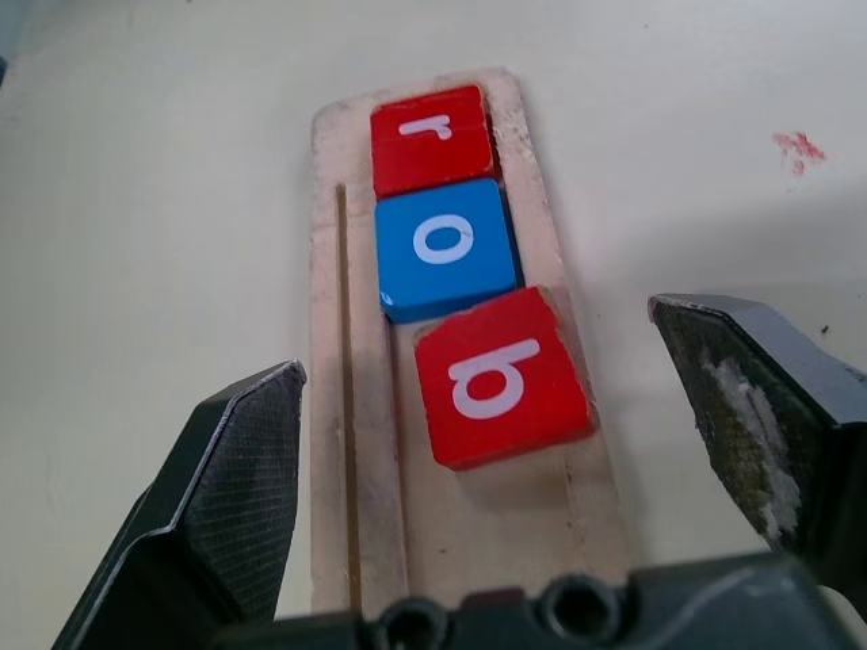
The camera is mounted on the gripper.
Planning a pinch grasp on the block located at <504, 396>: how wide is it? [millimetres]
29 mm.

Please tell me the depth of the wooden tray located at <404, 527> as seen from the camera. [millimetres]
100 mm.

